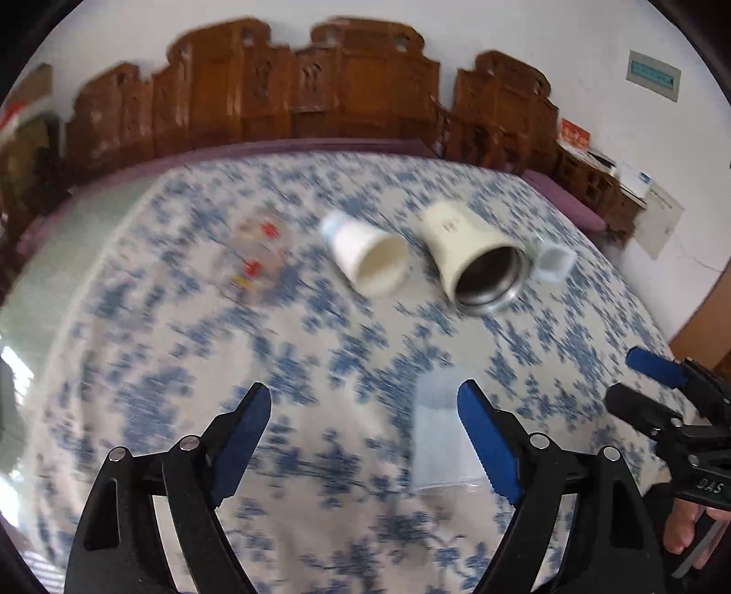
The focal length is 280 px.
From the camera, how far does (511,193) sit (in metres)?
0.584

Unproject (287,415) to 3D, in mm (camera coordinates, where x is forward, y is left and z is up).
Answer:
(198, 59, -80)

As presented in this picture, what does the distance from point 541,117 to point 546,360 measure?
64.39 inches

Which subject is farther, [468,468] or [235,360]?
[235,360]

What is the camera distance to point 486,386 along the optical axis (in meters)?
0.231

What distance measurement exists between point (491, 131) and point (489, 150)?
0.220ft

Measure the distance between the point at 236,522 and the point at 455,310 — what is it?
280 millimetres

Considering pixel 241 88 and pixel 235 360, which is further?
pixel 241 88

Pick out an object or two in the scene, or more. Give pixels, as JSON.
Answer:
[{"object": "clear pale-blue plastic cup", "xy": [441, 439]}]

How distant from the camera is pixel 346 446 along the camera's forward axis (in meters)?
0.187

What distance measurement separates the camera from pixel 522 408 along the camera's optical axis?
217mm

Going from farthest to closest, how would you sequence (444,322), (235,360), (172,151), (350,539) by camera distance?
(172,151) > (444,322) > (235,360) > (350,539)

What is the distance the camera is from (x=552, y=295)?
0.330 meters

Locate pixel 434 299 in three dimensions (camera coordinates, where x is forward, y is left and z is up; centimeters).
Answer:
(29.7, -7.5, 1.3)

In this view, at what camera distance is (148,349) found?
0.213 m

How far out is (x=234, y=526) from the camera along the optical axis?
0.438 ft

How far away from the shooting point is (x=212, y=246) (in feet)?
1.064

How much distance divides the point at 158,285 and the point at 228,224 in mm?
139
